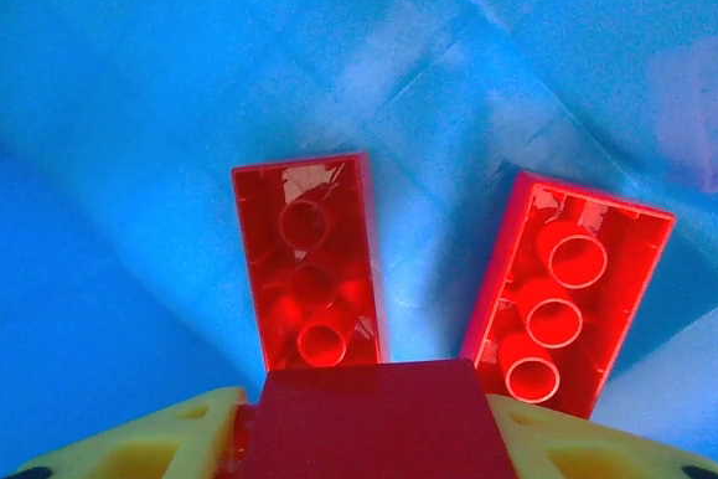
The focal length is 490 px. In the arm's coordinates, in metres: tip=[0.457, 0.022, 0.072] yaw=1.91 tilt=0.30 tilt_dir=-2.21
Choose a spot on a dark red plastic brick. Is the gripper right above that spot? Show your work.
Dark red plastic brick: pixel (373, 462)
Going straight down, the gripper lands at: (383, 349)
Error right in the picture ≈ 0.006 m, ignoring height (the point only appears left of the landing spot because of the viewpoint)
Error up in the picture ≈ 0.010 m, ignoring height (the point only appears below the landing spot because of the viewpoint)
Picture right, in the arm's axes = (cos(yaw), sin(yaw)) = (cos(1.91), sin(1.91)) = (-0.333, 0.943)
Picture up, in the arm's axes = (-sin(yaw), cos(yaw)) = (-0.943, -0.333)
Move = error right × picture right + error up × picture up = 0.006 × (-0.333, 0.943) + 0.010 × (-0.943, -0.333) = (-0.011, 0.002) m
Goal = tip + move = (0.457, 0.022) + (-0.011, 0.002) = (0.446, 0.024) m
Length of the move = √((-0.011)² + 0.002²) = 0.011 m
Lined up (within 0.02 m)? 0.011 < 0.02, so yes
